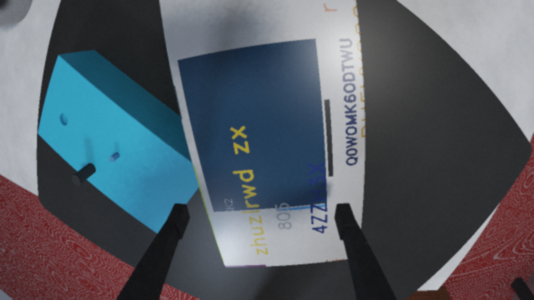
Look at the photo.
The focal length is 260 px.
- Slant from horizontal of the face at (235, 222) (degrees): 0
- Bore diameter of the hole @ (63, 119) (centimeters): 1.1
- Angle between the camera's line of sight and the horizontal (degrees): 67
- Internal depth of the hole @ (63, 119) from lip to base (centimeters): 0.5
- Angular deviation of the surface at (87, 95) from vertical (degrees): 90
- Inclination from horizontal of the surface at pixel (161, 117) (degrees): 90
